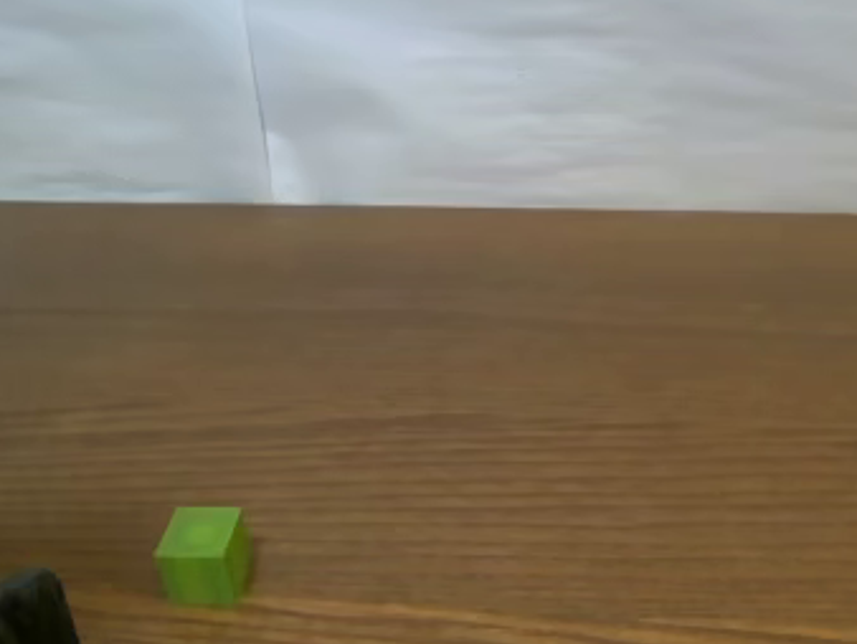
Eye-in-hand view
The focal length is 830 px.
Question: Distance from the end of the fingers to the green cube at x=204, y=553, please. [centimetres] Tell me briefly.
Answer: Measured from the fingertips, the green cube at x=204, y=553 is 23.2 cm away.

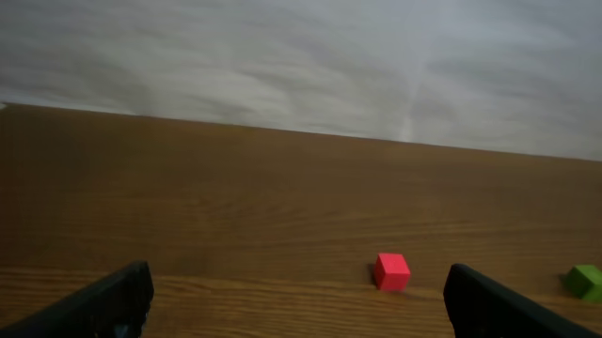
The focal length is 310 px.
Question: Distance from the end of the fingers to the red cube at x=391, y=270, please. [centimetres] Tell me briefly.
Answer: Measured from the fingertips, the red cube at x=391, y=270 is 23.8 cm away.

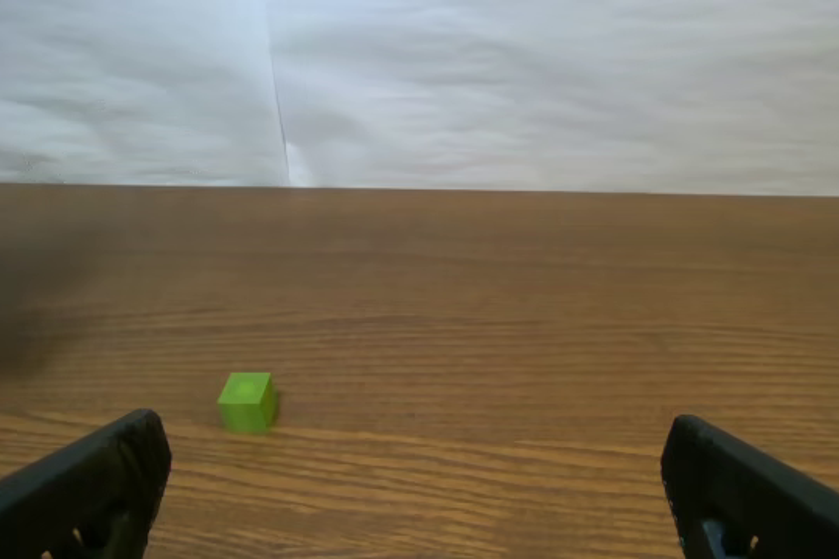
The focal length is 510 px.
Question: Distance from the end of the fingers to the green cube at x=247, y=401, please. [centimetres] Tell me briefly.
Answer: Measured from the fingertips, the green cube at x=247, y=401 is 23.2 cm away.

